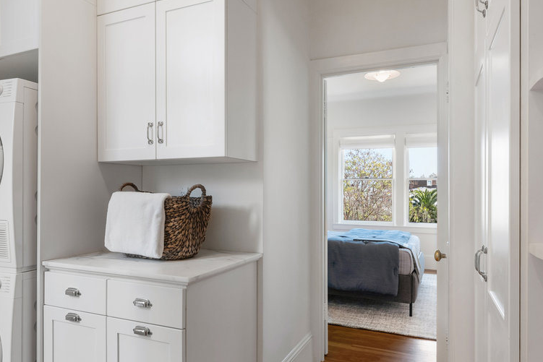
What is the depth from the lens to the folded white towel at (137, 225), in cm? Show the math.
Edges: (140, 191), (132, 255)
Actual size parallel to the image plane ≈ 29.9 cm
Size in the image = √((140 - 132)² + (255 - 191)²) = 64 px
Focal length ≈ 380 px
Depth = focal length · actual size / size in the image = 380 · 29.9 / 64 = 177.5 cm
